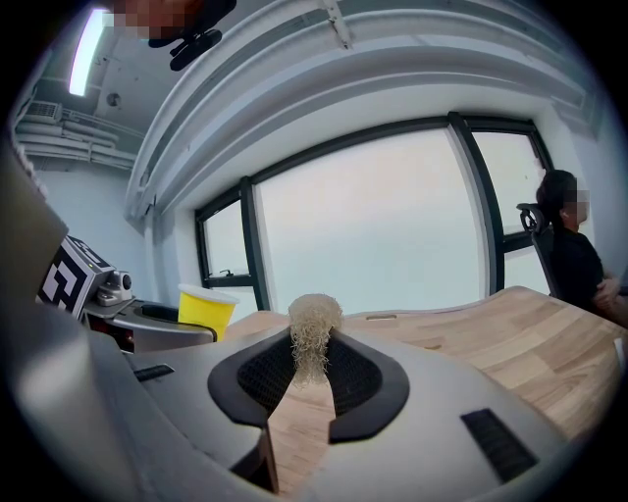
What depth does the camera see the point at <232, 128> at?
about 0.793 meters

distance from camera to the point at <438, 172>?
about 0.679 meters

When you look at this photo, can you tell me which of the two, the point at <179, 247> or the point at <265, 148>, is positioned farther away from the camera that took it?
the point at <179, 247>

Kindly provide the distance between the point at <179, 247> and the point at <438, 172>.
about 2.288 meters

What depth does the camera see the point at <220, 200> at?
about 1.287 meters

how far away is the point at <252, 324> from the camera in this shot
about 0.626 meters

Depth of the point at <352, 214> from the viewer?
about 0.899 meters

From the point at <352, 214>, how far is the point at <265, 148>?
about 0.717 meters

